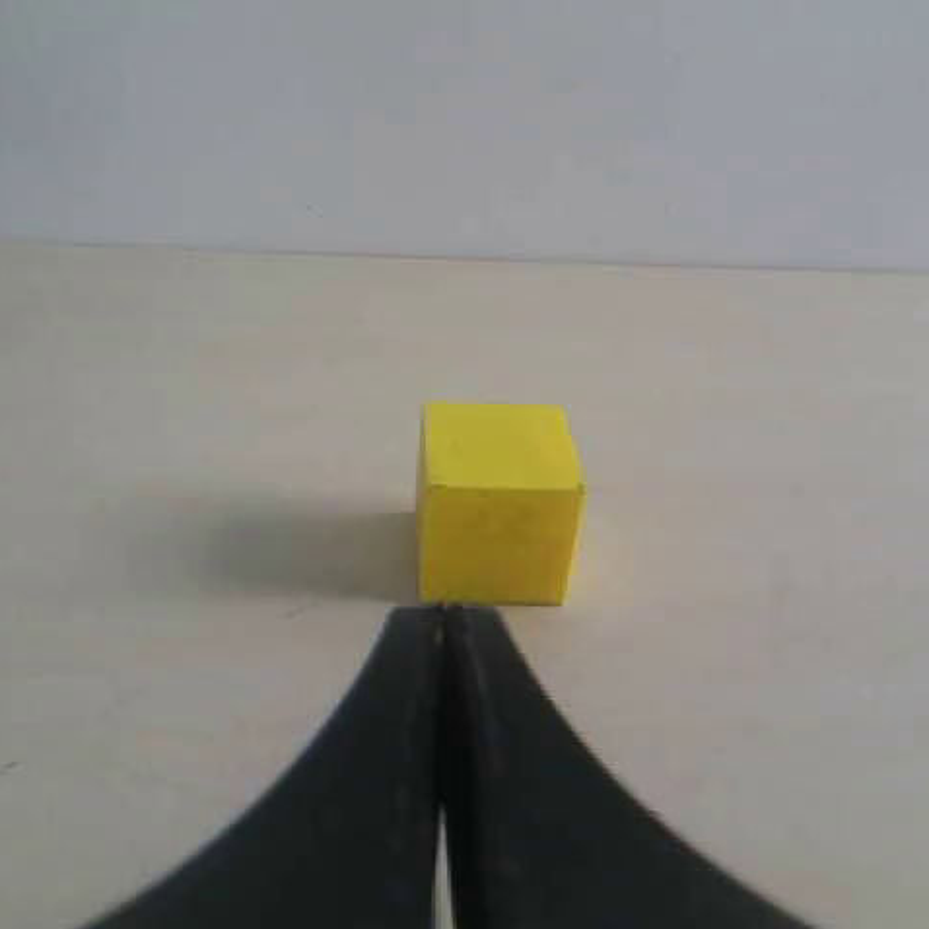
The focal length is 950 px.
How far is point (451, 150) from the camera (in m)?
0.672
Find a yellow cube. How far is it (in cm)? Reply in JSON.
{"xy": [496, 502], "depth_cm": 35.6}
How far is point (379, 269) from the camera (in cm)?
66.4
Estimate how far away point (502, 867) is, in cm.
6.6
